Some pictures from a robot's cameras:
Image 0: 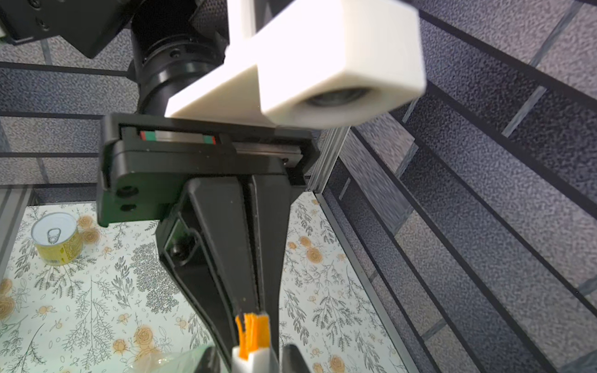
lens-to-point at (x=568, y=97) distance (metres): 0.45
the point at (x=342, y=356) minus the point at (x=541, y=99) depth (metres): 0.12
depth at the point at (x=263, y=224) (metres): 0.12
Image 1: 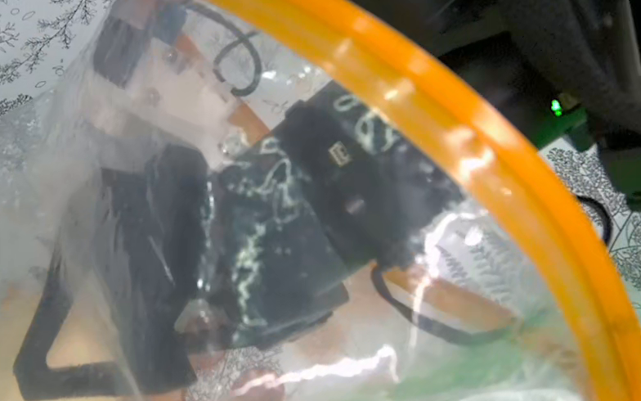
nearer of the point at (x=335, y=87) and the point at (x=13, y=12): point at (x=335, y=87)
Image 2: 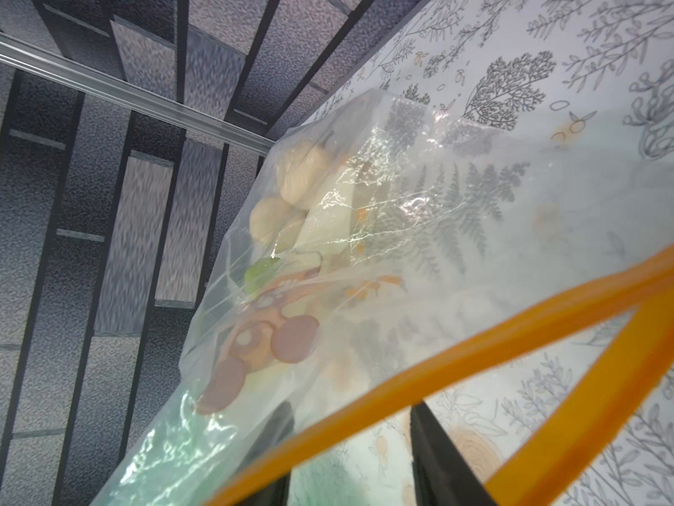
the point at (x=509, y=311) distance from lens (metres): 0.15
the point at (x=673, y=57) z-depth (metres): 0.11
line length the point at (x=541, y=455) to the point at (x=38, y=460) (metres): 0.83
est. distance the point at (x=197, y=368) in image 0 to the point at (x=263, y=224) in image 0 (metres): 0.05
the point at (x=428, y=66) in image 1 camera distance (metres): 0.10
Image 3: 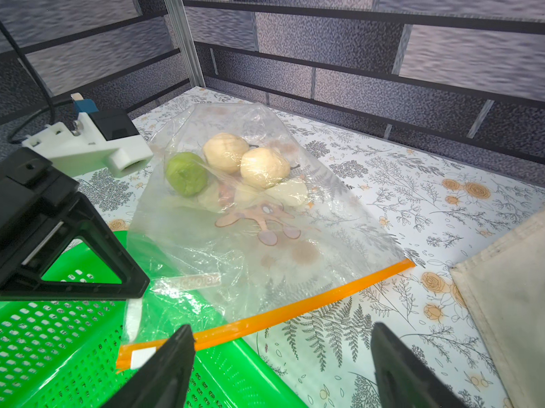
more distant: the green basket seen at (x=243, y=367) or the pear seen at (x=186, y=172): pear
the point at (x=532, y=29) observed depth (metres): 0.34
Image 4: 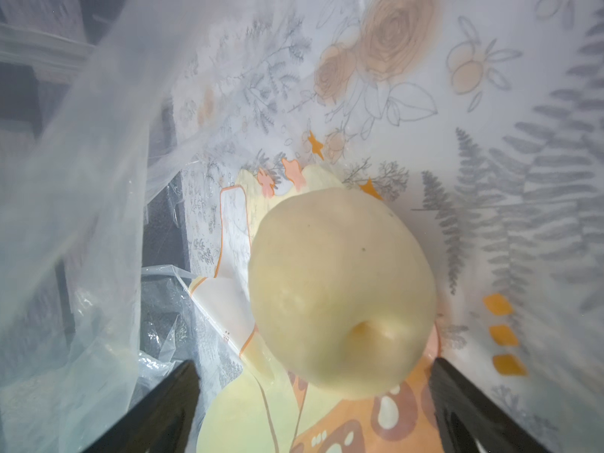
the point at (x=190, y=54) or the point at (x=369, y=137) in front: point at (x=369, y=137)
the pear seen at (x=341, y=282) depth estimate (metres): 0.09
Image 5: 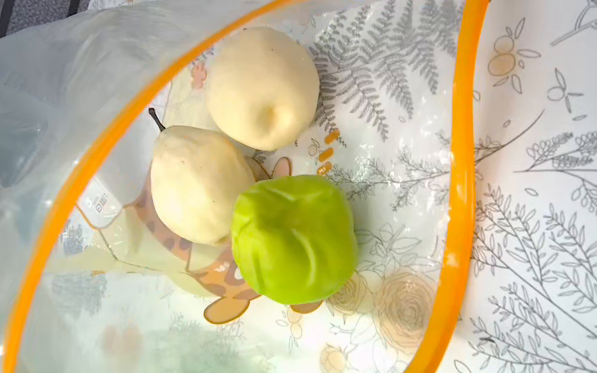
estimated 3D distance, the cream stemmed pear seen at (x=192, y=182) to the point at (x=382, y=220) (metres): 0.12
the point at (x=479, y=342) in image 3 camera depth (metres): 0.25
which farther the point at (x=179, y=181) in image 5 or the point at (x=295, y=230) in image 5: point at (x=179, y=181) in image 5
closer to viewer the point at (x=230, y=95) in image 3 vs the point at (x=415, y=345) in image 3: point at (x=415, y=345) in image 3
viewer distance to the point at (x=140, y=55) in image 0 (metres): 0.16
